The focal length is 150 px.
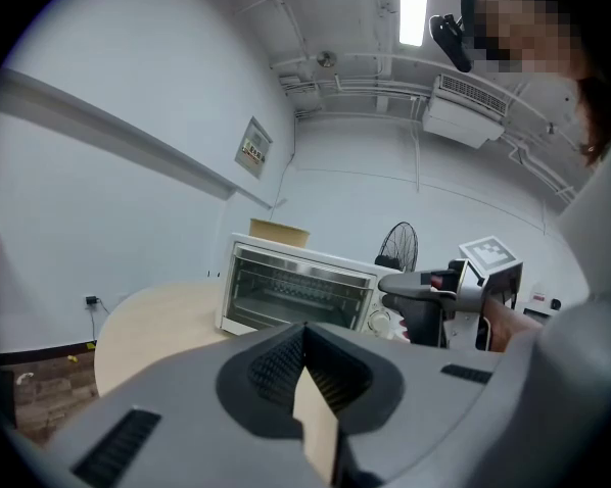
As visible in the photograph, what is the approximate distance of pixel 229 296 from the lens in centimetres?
34.3

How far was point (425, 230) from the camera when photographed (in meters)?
1.53

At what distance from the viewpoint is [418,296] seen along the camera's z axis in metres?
0.17

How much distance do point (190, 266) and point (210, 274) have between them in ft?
0.81

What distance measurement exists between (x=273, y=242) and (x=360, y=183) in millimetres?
1812

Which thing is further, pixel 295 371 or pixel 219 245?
pixel 219 245

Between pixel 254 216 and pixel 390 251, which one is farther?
pixel 254 216

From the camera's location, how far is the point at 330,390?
0.07 meters

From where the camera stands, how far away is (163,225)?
885 mm

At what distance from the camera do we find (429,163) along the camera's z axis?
5.159ft

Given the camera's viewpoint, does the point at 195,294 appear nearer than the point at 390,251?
Yes

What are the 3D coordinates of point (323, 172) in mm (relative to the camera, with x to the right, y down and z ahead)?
(241, -966, 1951)

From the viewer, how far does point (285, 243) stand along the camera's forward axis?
1.209 feet

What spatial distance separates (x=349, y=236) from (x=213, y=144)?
1.63 m

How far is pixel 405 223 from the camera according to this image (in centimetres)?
153.0

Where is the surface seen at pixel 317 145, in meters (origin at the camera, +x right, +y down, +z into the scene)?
(0.176, -1.433, 2.022)

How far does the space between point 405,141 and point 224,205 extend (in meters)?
2.41

